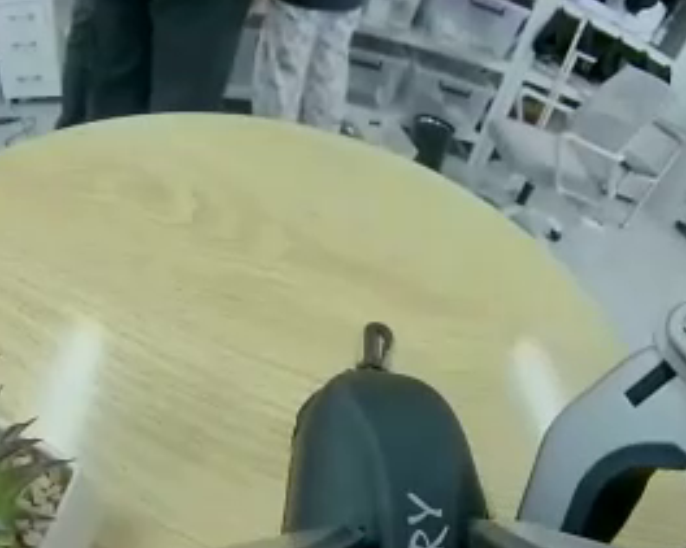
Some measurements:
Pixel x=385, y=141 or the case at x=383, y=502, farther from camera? Pixel x=385, y=141
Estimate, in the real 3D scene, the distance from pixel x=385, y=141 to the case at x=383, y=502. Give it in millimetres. 2129 millimetres
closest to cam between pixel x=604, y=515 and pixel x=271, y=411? Pixel x=604, y=515
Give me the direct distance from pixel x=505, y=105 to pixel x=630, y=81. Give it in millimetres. 737 millimetres
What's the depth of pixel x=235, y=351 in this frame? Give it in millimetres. 200 millimetres
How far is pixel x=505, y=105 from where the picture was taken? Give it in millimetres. 2040 millimetres
